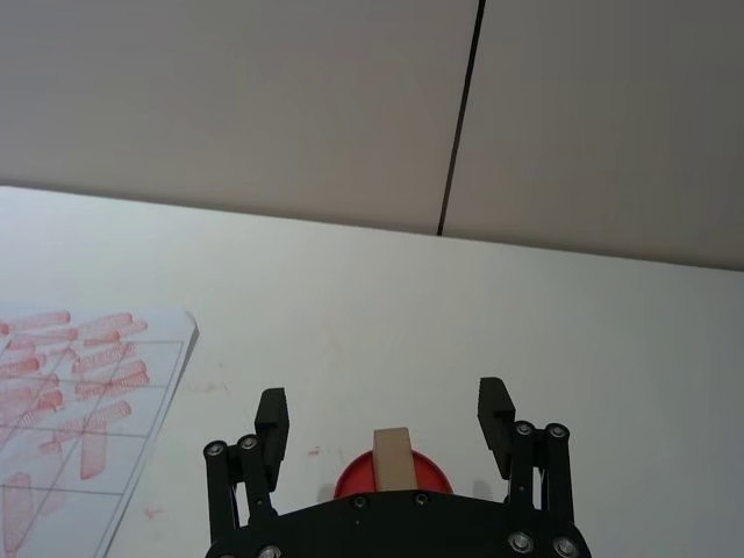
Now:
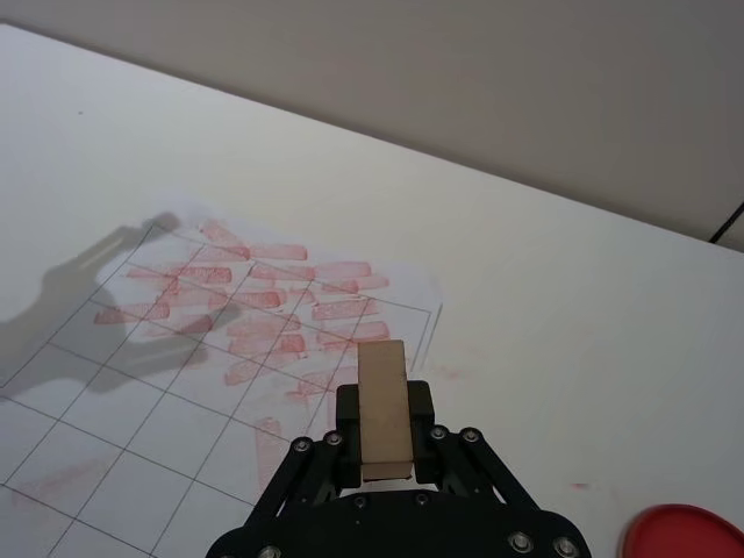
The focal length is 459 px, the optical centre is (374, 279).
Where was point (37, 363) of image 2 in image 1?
out of view
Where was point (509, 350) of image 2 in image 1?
[258, 358]
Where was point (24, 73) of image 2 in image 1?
out of view
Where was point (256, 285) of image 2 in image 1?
[14, 356]
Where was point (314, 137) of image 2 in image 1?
[83, 214]
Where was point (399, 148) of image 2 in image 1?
[167, 209]
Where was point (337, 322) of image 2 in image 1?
[96, 370]
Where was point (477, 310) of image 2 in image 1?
[230, 332]
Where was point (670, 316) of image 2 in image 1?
[398, 300]
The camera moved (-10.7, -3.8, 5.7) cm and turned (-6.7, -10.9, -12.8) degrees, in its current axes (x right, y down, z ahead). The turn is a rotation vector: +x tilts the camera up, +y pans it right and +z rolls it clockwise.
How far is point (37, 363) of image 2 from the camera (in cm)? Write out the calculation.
In image 1: out of view, so can't triangulate
Depth by eye ≈ 25.7 cm
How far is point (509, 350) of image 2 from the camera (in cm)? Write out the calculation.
In image 1: (258, 358)
Lens distortion: small
With the camera's turn undone = (258, 358) rotated by (6.7, 10.9, 12.8) degrees = (340, 285)
Disparity in x = 340 - 509 = -169 px
Pixels from centre = 340 - 374 = -34 px
Depth = (focal length · move right - pixels from centre · move ahead) / disparity = (459 · (-10.7) - (-34) · 5.7) / (-169) = (-4911.3 - (-193.8)) / (-169) = -4717.5 / (-169) = 27.9 cm
